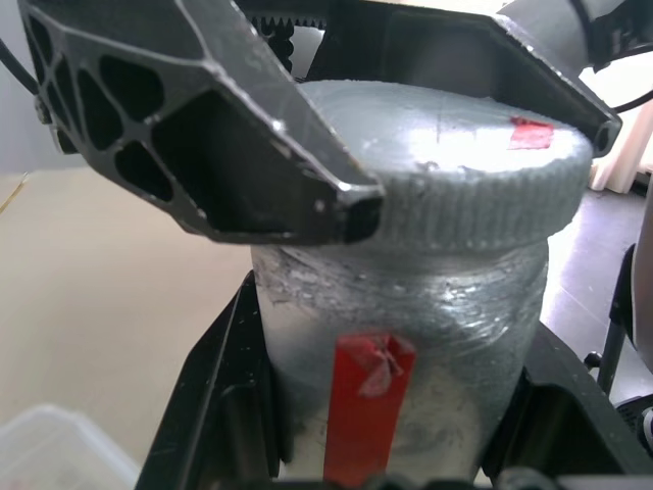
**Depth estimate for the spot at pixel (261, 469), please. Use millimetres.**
64 mm

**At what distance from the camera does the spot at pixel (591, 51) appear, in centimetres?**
21.3 cm

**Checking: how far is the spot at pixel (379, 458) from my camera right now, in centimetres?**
6.0 cm

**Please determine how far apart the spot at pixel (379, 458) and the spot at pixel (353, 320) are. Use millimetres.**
24 mm

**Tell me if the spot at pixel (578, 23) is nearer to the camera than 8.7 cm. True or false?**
False

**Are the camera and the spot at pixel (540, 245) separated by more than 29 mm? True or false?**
True

